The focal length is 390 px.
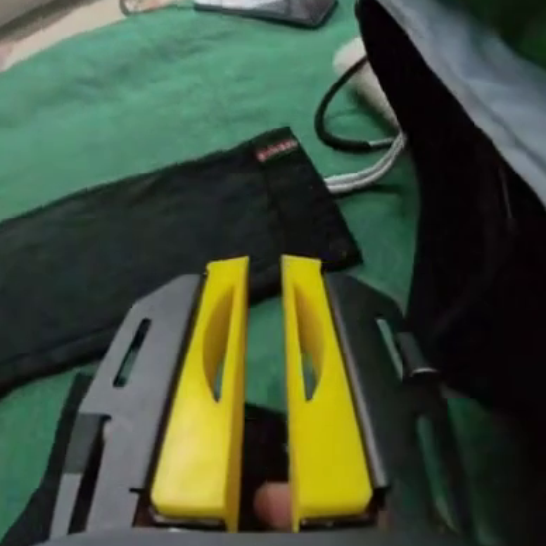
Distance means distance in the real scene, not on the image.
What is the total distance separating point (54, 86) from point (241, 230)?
0.369 metres

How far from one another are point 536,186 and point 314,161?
22.4 cm

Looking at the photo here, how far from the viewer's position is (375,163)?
0.301m

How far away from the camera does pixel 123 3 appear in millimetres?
579

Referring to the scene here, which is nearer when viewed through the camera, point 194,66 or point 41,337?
point 41,337

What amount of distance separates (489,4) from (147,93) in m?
0.380

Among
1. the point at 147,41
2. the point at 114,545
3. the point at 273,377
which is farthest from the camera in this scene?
the point at 147,41

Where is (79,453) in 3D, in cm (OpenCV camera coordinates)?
(-3.6, 3.4, 6.4)

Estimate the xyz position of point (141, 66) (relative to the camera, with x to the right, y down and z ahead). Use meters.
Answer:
(-0.160, -0.249, 0.426)

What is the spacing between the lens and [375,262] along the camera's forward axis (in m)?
0.262

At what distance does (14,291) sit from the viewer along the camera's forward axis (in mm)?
279

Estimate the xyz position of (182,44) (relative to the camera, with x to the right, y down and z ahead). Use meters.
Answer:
(-0.114, -0.284, 0.438)

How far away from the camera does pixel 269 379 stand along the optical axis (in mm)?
229

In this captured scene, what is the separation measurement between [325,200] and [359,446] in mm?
233

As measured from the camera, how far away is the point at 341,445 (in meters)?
0.068

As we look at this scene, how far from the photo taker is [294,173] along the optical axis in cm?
29.8

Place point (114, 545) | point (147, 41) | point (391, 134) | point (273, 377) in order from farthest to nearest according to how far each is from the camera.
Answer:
point (147, 41) > point (391, 134) > point (273, 377) > point (114, 545)

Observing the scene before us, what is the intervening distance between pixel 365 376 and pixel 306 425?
17 mm

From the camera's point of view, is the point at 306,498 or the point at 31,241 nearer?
the point at 306,498

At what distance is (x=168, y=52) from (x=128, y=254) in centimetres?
29.7

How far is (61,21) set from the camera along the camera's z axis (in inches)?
23.67

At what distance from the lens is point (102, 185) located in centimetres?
32.4
